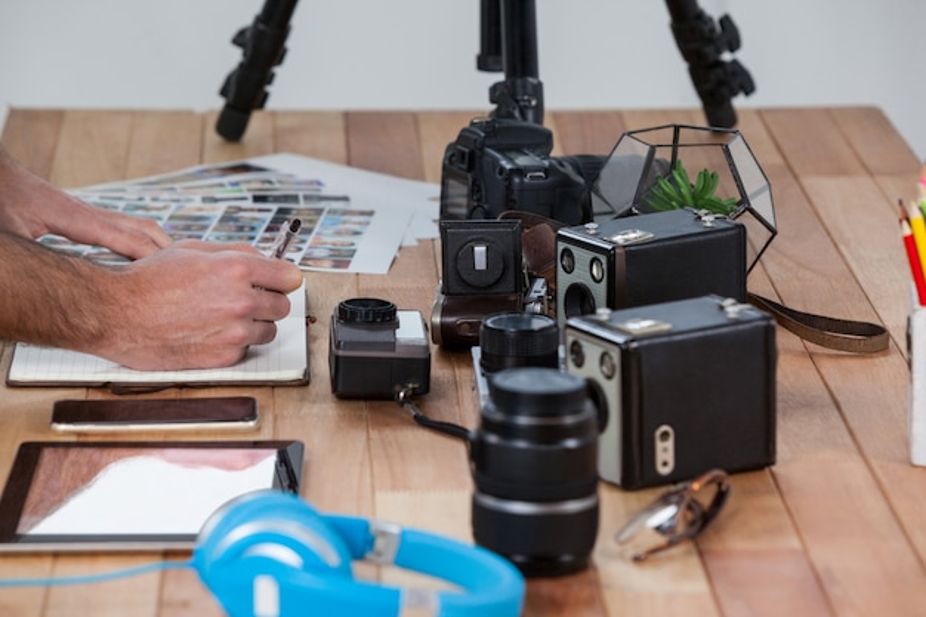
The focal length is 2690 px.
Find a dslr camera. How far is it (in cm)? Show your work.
Location: (514, 173)
Endpoints: (443, 164), (589, 182)
Size in the image = sqrt((589 - 443)^2 + (182 - 164)^2) = 147 px
Real size ≈ 12.4 cm
Distance = focal length * real size / size in the image = 2690 * 12.4 / 147 = 226.9 cm
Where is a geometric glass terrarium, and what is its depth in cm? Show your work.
Location: (701, 170)
Endpoints: (605, 162), (771, 196)
Size in the image = sqrt((771 - 605)^2 + (196 - 162)^2) = 169 px
Real size ≈ 13.3 cm
Distance = focal length * real size / size in the image = 2690 * 13.3 / 169 = 211.7 cm
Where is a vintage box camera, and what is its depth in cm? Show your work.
Location: (678, 388)
Endpoints: (565, 367), (774, 404)
Size in the image = sqrt((774 - 565)^2 + (404 - 367)^2) = 212 px
Real size ≈ 13.8 cm
Distance = focal length * real size / size in the image = 2690 * 13.8 / 212 = 175.1 cm
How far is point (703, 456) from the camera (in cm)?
177.3
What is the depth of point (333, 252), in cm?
231.1
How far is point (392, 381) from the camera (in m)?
1.925
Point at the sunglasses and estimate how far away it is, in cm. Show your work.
Location: (675, 515)
Endpoints: (626, 548), (727, 483)
Size in the image = sqrt((727 - 626)^2 + (548 - 483)^2) = 120 px
Real size ≈ 7.6 cm
Distance = focal length * real size / size in the image = 2690 * 7.6 / 120 = 170.4 cm
